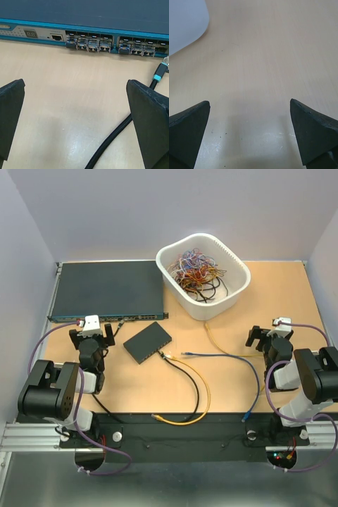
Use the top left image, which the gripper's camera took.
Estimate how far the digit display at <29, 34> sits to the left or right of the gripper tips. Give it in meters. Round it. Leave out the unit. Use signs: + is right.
-0.06
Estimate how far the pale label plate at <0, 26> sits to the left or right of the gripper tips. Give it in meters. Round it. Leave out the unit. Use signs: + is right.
-0.10
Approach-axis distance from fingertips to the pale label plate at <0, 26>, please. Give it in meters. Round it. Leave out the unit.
0.11
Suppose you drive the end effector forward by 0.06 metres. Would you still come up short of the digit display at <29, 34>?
Yes.
